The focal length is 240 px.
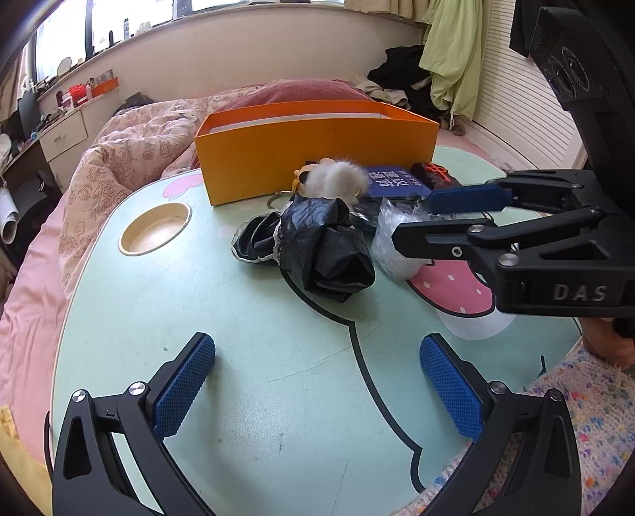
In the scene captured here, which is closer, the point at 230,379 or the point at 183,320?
the point at 230,379

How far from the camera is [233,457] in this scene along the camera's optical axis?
0.249 feet

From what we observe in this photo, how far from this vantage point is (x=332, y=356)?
0.370ft

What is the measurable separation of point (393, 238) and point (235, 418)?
11.4cm

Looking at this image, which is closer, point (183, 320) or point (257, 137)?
point (183, 320)

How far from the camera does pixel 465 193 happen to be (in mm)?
128

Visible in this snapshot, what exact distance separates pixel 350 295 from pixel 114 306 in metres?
0.163

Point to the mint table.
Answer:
[238,357]

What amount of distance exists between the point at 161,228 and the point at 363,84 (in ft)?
4.392

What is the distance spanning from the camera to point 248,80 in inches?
40.53

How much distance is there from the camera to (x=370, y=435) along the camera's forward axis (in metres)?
0.085

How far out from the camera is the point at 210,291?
14.0 centimetres

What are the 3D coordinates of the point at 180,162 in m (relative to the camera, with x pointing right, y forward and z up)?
(-0.304, 0.453, 0.232)

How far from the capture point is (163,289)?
0.140 m

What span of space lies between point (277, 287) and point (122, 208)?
0.766 feet

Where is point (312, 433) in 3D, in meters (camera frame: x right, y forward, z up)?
(-0.002, 0.086, -0.071)

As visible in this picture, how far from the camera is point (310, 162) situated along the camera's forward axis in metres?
0.196

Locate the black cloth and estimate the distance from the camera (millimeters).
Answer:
(326,246), 108 millimeters

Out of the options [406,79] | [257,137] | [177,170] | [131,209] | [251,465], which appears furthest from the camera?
[406,79]
